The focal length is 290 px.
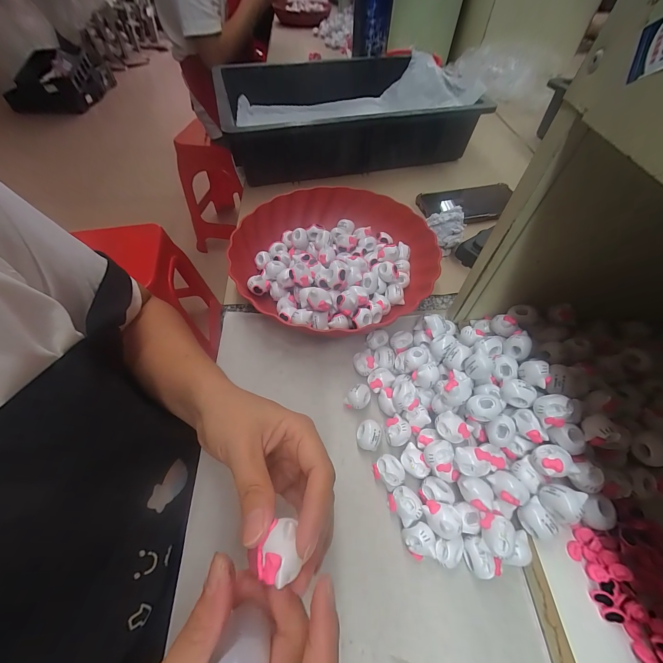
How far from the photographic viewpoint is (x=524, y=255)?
0.808 feet

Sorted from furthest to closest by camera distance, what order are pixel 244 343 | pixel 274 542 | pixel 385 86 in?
pixel 385 86 → pixel 244 343 → pixel 274 542

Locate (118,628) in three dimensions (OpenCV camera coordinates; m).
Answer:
(-0.131, 0.182, 0.177)

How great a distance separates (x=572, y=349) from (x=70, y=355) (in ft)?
1.29

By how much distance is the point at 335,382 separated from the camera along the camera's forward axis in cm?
30.1

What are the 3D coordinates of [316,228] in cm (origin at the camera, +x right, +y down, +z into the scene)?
(-1.9, -13.3, 37.3)

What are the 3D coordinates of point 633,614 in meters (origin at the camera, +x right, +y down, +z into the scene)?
(0.193, 0.181, 0.185)

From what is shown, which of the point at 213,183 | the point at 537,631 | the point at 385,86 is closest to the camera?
the point at 537,631

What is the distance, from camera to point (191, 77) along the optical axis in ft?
3.06

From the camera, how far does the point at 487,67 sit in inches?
27.50

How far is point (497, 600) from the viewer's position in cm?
20.7

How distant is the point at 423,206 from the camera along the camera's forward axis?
18.17 inches

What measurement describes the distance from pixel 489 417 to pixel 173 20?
51.40 inches

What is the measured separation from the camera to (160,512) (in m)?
0.23

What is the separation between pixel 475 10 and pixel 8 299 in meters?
1.21

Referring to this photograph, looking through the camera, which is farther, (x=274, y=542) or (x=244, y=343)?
(x=244, y=343)

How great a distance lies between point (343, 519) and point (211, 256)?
1.56 meters

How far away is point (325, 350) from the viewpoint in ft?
1.04

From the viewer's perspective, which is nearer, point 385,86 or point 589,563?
point 589,563

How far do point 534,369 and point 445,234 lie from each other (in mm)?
223

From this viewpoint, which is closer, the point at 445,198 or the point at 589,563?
the point at 589,563

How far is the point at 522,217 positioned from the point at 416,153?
382 mm

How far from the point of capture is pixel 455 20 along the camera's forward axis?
2.903 feet
